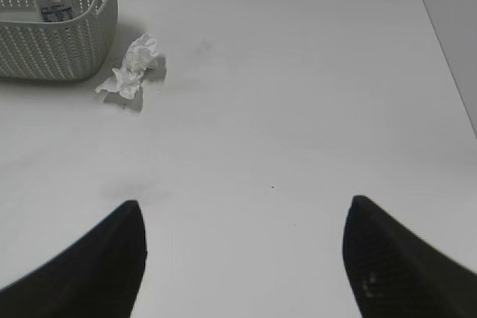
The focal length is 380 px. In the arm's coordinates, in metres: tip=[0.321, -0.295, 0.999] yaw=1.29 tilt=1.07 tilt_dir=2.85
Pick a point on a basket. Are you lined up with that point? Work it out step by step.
Basket: at (69, 42)
Going straight down, the gripper lands: below the image
Offset right in the image ≈ -0.170 m
Offset up in the image ≈ 0.273 m
Image right, in the arm's axes = (cos(yaw), sin(yaw)) = (cos(1.29), sin(1.29)) = (0.277, 0.961)
Image up, in the arm's axes = (-sin(yaw), cos(yaw)) = (-0.961, 0.277)
Move = offset right × image right + offset up × image up = -0.170 × (0.277, 0.961) + 0.273 × (-0.961, 0.277) = (-0.309, -0.088) m
Target = tip + move = (0.321, -0.295) + (-0.309, -0.088) = (0.012, -0.383) m
Distance to move = √((-0.309)² + (-0.088)²) = 0.321 m
Lined up (within 0.02 m)? 0.321 ≥ 0.02, so no
